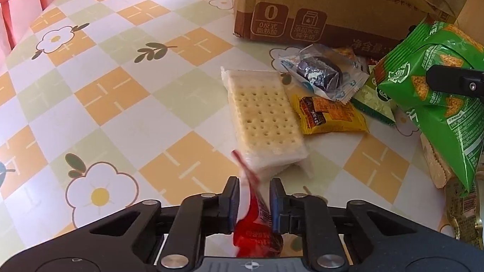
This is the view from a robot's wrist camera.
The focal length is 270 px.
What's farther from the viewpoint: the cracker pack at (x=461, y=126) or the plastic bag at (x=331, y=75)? The plastic bag, it's more distant.
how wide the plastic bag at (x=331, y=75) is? I'd put it at 0.077 meters.
